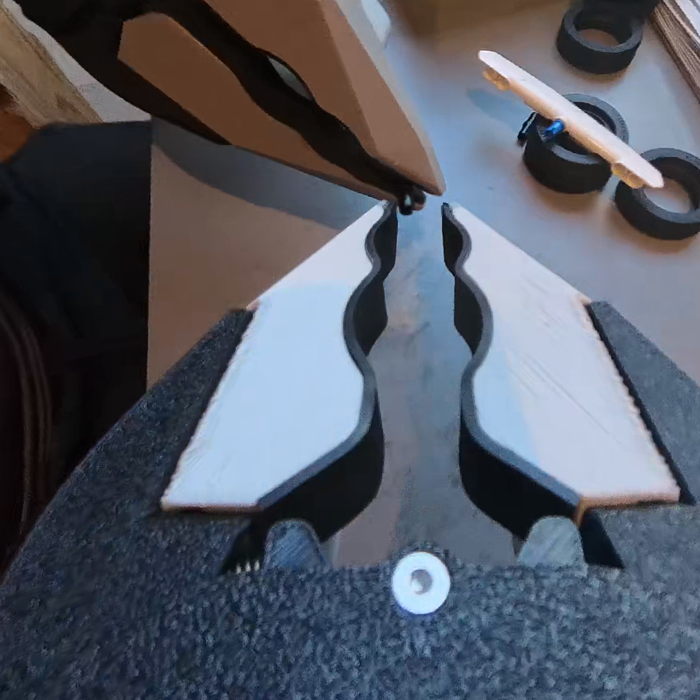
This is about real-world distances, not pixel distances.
(1) What's the straight distance from the point at (238, 418) over to the point at (555, 182)?
Solution: 7.5 in.
(2) What distance separates the point at (431, 198) from the point at (142, 314)?
Solution: 8.1 in.
(3) Quick check: how far is the point at (43, 301) from the point at (344, 420)?
Solution: 12.2 in.
(4) i need the depth for the point at (43, 301)
Solution: 12.9 in.
(5) Which sits closer to the camera, the point at (555, 182) or the point at (344, 420), in this frame?
Solution: The point at (344, 420).
(6) What's the camera depth reading for the point at (99, 479)?
Solution: 3.0 in.
(7) What's the depth of the point at (142, 314) in this frame?
Solution: 13.3 in.
(8) The point at (238, 418): more than 1.7 in from the lens or not? Write 1 for yes and 0 for no.
Solution: 1
